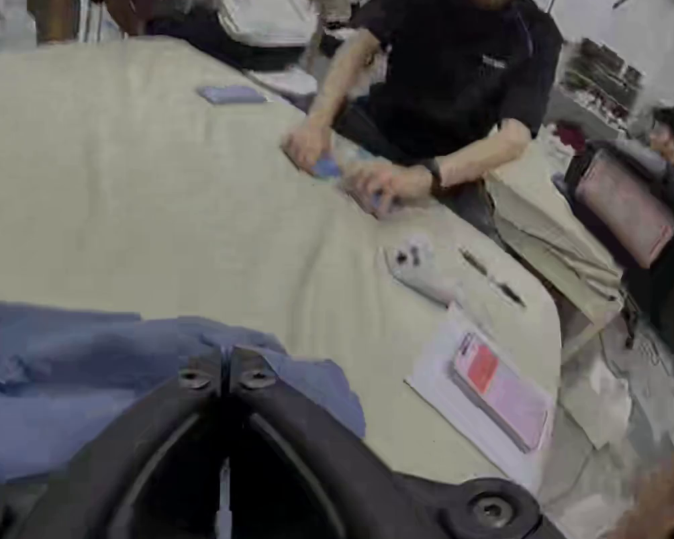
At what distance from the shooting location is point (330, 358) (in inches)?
14.88

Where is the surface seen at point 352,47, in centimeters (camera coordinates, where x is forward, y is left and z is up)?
(73.4, -5.7, 46.5)

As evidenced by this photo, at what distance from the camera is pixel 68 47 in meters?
0.588

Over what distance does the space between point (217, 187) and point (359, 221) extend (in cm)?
21.4

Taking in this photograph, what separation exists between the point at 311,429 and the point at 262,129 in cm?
64.2

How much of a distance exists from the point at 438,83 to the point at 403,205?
32.2 centimetres

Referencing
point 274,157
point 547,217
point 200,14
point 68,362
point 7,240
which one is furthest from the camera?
point 547,217

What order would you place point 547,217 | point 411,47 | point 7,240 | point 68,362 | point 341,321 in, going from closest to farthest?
point 68,362 < point 7,240 < point 341,321 < point 411,47 < point 547,217

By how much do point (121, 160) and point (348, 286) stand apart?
1.092ft

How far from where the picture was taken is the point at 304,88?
117.2cm

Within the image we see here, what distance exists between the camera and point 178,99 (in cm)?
59.9

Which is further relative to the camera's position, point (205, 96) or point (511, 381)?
point (205, 96)

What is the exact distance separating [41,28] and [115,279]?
109.7 centimetres

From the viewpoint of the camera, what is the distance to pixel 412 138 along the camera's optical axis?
2.802ft

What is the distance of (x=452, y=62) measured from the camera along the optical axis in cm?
72.8

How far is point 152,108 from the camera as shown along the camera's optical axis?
540 mm

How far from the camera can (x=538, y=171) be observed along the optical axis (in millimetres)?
1674

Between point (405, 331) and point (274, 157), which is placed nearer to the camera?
point (405, 331)

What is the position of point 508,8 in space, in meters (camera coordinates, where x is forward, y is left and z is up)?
(0.628, -0.395, 0.489)

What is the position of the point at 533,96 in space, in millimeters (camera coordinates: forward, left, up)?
(670, -417, 310)

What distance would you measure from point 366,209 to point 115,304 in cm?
39.7

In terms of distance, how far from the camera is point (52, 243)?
11.87 inches

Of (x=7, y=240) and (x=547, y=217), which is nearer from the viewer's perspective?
(x=7, y=240)
